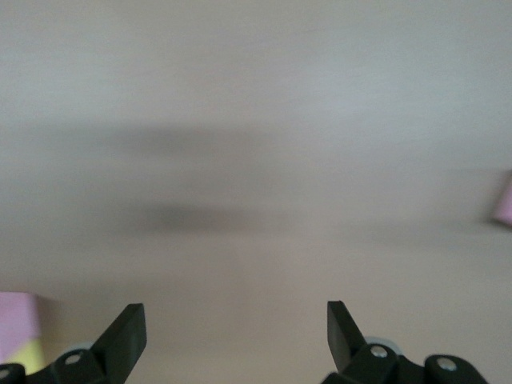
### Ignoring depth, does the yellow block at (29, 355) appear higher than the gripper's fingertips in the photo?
Nope

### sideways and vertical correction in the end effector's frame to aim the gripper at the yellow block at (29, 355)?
Left by 29.3 cm, down by 18.5 cm

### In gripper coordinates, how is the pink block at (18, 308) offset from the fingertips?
Left by 29.6 cm, down by 11.6 cm, forward by 22.4 cm

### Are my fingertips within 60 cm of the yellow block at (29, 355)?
Yep

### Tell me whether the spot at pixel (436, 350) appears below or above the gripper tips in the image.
Below

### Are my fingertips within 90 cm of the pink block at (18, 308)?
Yep

